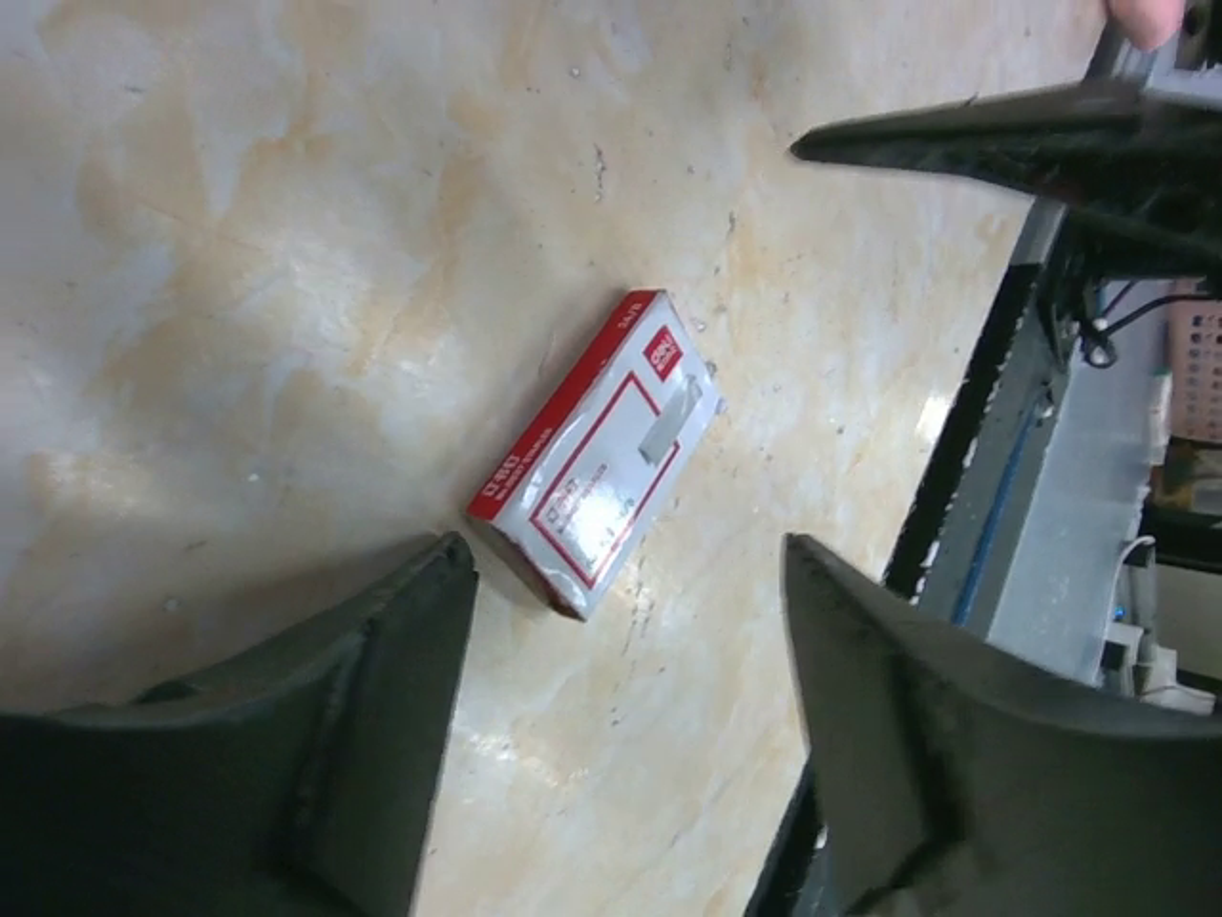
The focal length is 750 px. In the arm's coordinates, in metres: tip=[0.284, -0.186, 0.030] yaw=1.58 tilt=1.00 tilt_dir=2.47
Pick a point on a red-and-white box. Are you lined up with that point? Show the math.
Red-and-white box: at (583, 482)
Where the gripper would land if it went straight down: (575, 541)
Offset right in the picture ≈ 0.003 m
Offset up in the picture ≈ 0.012 m
Picture right, in the arm's axes = (cos(yaw), sin(yaw)) = (cos(1.58), sin(1.58)) = (-0.009, 1.000)
Picture up, in the arm's axes = (-sin(yaw), cos(yaw)) = (-1.000, -0.009)
Move = offset right × picture right + offset up × picture up = 0.003 × (-0.009, 1.000) + 0.012 × (-1.000, -0.009) = (-0.012, 0.003) m
New position = tip + move = (0.284, -0.186) + (-0.012, 0.003) = (0.272, -0.183) m
Distance to move = √((-0.012)² + 0.003²) = 0.012 m
Lined up (within 0.02 m)? 0.012 < 0.02, so yes
